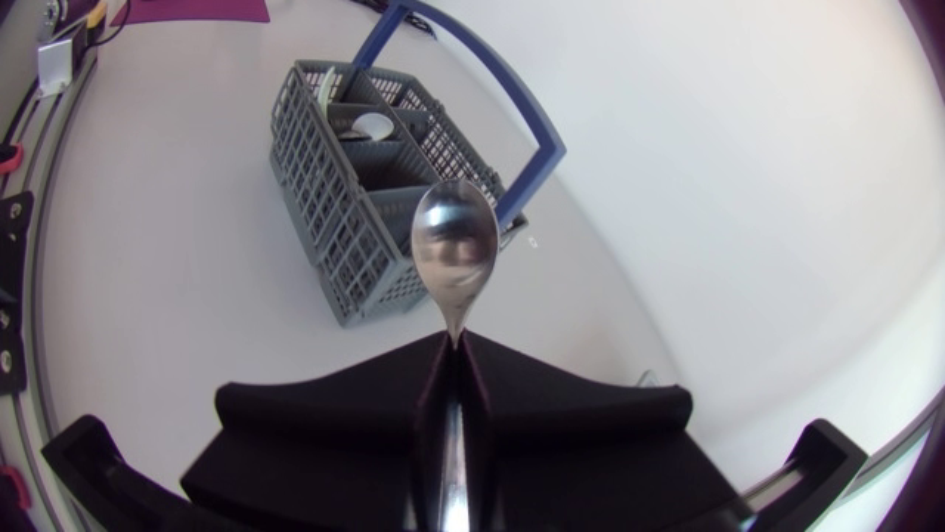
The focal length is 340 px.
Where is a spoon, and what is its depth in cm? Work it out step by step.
Location: (454, 234)
Opposite edges: (415, 264), (493, 264)
Apparent size = 493 - 415 = 78 px
Actual size ≈ 2.5 cm
Depth = focal length × actual size / apparent size = 340 × 2.5 / 78 = 10.9 cm
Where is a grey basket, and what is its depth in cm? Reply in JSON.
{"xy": [343, 226], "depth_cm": 21.9}
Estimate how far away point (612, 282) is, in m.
0.619
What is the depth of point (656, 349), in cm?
59.0
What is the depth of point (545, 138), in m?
0.185
